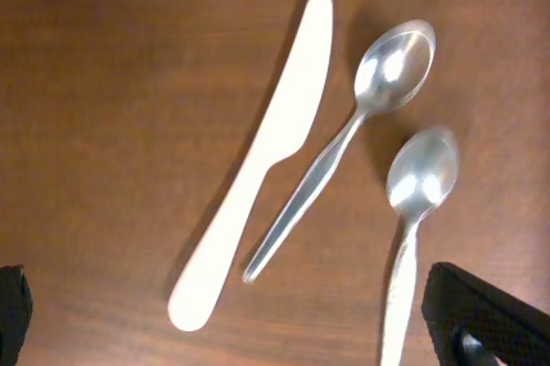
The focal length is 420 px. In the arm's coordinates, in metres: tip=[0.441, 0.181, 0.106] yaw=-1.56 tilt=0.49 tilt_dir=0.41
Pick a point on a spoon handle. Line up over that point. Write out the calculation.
Spoon handle: pixel (319, 175)
Going straight down, the gripper lands at: (275, 206)
Error right in the image ≈ 0.021 m
Error up in the image ≈ 0.016 m
Image right, in the arm's axes = (cos(yaw), sin(yaw)) = (cos(-1.56), sin(-1.56)) = (0.011, -1.000)
Image up, in the arm's axes = (-sin(yaw), cos(yaw)) = (1.000, 0.011)
Move = error right * image right + error up * image up = 0.021 * (0.011, -1.000) + 0.016 * (1.000, 0.011) = (0.016, -0.021) m
Goal = tip + move = (0.441, 0.181) + (0.016, -0.021) = (0.457, 0.160) m
Length of the move = sqrt(0.016^2 + (-0.021)^2) = 0.026 m
Lined up to begin with (within 0.02 m)? 0.026 >= 0.02, so no
